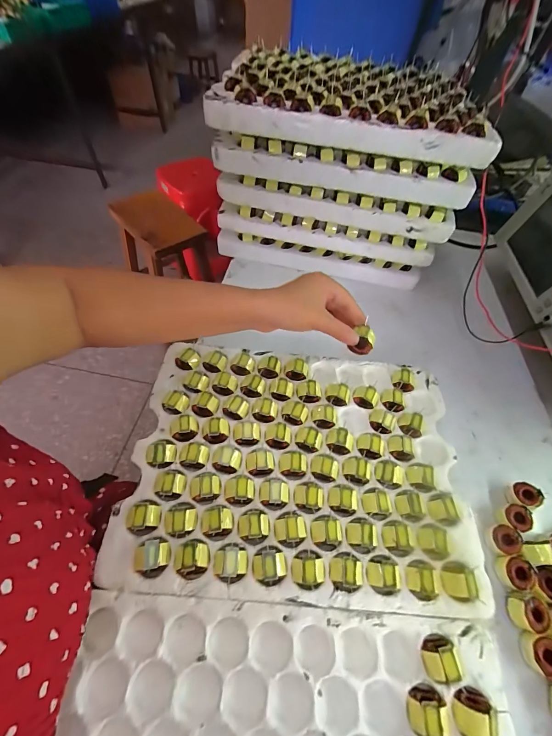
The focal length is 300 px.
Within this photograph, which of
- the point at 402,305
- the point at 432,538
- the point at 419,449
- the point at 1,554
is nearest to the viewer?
the point at 1,554

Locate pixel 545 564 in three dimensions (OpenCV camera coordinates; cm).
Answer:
(28.3, 20.7, 32.0)

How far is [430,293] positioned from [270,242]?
1.009ft

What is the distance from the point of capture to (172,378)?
0.404 m

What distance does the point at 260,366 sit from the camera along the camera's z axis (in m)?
0.426

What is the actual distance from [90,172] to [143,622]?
2.528 m

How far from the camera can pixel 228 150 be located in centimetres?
44.2

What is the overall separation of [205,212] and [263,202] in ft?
3.115

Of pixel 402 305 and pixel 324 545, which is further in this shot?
pixel 402 305

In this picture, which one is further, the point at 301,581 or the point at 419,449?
the point at 419,449

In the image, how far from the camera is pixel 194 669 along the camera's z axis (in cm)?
26.0

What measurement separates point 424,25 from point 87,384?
168.6cm

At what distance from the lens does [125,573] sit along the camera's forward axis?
28.4 centimetres

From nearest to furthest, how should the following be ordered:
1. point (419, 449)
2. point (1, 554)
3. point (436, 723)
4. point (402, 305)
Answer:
point (1, 554)
point (436, 723)
point (419, 449)
point (402, 305)

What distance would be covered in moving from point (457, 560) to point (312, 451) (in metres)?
0.180

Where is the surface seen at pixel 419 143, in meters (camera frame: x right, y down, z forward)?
(0.178, -0.278, 0.376)

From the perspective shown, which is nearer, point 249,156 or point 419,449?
point 419,449

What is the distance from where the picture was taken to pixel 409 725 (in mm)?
246

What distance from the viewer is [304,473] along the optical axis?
0.353 m

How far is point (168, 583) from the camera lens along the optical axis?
285 millimetres

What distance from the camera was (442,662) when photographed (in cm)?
25.9

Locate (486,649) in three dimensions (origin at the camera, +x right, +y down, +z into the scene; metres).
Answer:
(0.189, 0.253, 0.274)

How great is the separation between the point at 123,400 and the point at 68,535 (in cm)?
105.4
